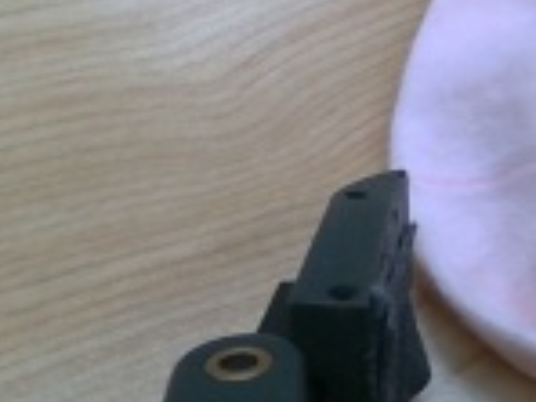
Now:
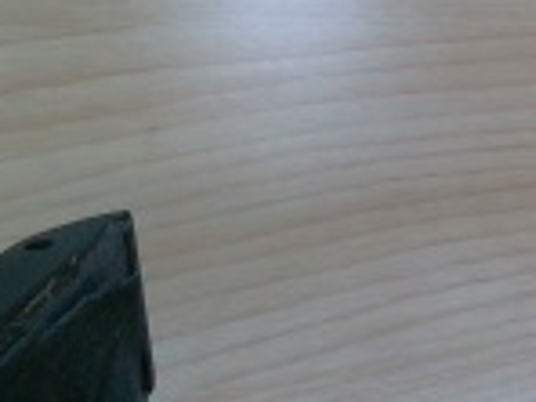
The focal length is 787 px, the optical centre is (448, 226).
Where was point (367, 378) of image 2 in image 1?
out of view
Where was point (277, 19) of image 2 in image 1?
out of view
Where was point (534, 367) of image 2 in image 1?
out of view
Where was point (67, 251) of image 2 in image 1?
on the gripper
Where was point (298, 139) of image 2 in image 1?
out of view
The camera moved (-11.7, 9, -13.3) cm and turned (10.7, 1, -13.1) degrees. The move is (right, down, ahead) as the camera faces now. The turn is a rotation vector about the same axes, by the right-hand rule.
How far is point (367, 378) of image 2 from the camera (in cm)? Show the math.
In image 1: out of view, so can't triangulate
Depth by eye ≈ 12.6 cm
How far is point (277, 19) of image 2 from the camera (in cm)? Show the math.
In image 1: out of view, so can't triangulate
Depth by eye ≈ 17.7 cm
